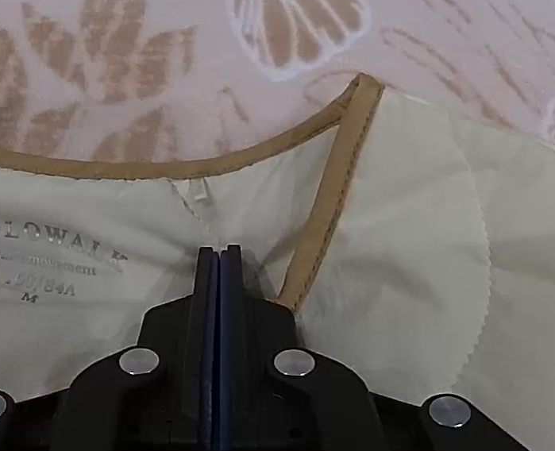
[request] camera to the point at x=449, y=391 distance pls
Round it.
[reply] approximately 9 cm
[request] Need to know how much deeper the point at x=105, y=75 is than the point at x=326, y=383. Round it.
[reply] approximately 5 cm
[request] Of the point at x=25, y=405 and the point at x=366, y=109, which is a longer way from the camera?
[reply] the point at x=366, y=109
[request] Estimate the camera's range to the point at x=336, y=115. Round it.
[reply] approximately 13 cm
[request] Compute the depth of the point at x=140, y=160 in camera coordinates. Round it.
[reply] approximately 11 cm
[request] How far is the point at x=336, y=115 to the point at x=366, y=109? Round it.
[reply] approximately 2 cm
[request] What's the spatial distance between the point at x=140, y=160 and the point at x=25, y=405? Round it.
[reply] approximately 6 cm
